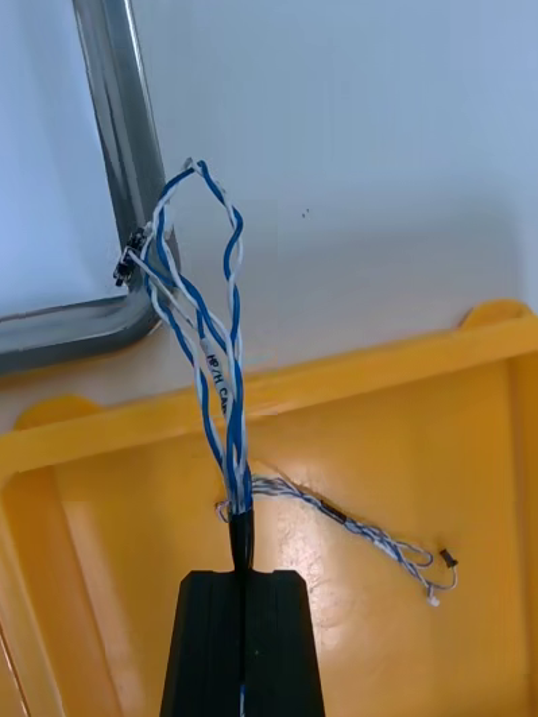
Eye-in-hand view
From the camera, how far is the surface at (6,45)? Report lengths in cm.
22cm from the camera.

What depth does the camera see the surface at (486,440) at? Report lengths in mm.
Roughly 329mm from the viewpoint.

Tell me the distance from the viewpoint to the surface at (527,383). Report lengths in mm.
Its depth is about 315mm.

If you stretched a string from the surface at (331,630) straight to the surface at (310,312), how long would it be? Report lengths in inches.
It's about 8in.

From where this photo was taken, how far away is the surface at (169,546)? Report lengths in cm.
I'd estimate 30cm.

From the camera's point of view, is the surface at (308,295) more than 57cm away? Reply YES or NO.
NO.

